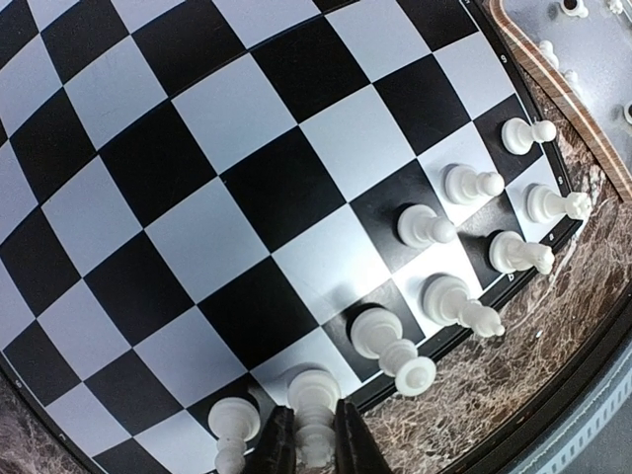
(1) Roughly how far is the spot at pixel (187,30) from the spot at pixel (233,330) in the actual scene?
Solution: 10.8 centimetres.
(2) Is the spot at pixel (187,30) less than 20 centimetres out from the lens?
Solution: Yes.
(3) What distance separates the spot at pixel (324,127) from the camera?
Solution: 11.1 centimetres.
